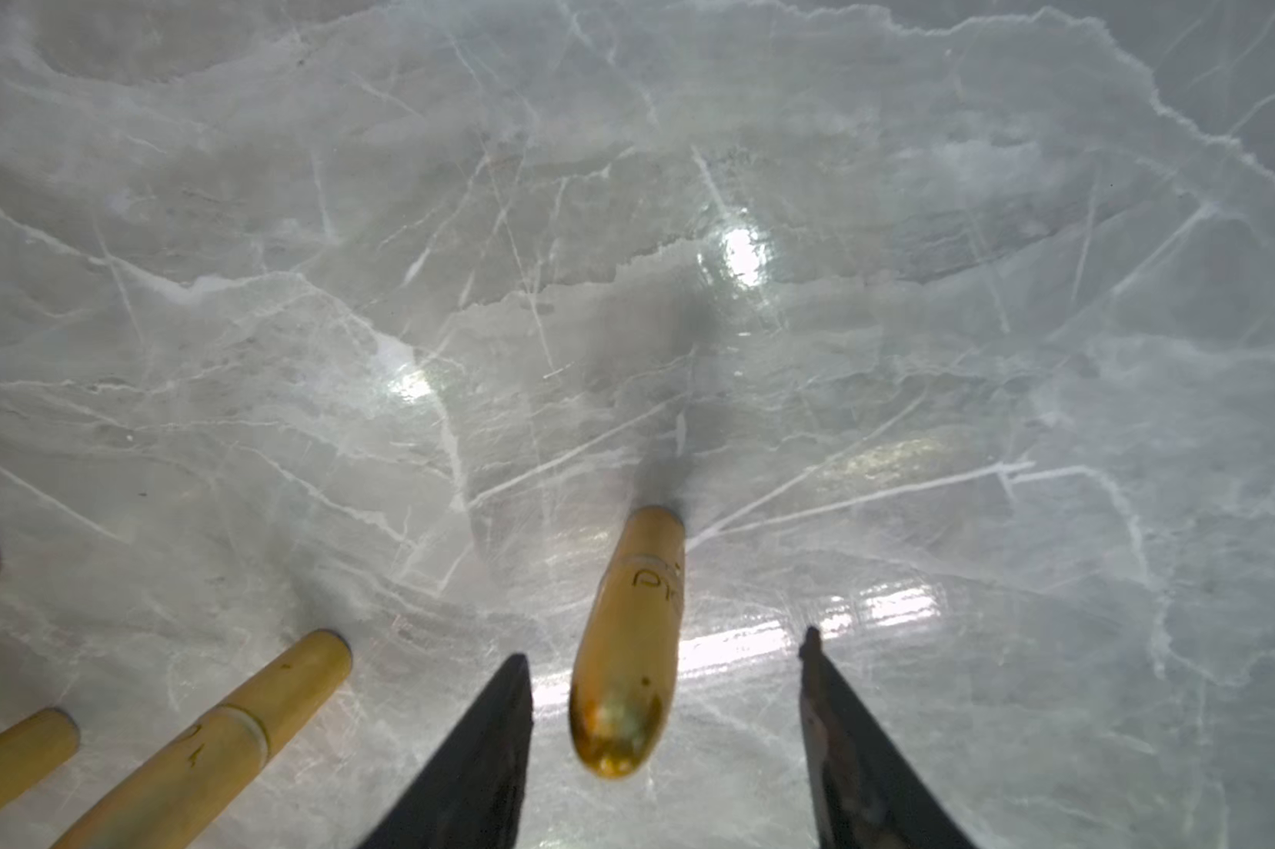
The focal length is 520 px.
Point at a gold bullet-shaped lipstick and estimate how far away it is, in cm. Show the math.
Location: (624, 674)
Edges: (584, 630), (678, 653)
Size in the image = √((678 - 584)² + (653 - 630)²) = 97 px
Actual size ≈ 1.7 cm
Depth = focal length × actual size / size in the image = 520 × 1.7 / 97 = 9.1 cm
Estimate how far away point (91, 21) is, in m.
0.14
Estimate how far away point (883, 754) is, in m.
0.07
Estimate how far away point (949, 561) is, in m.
0.14
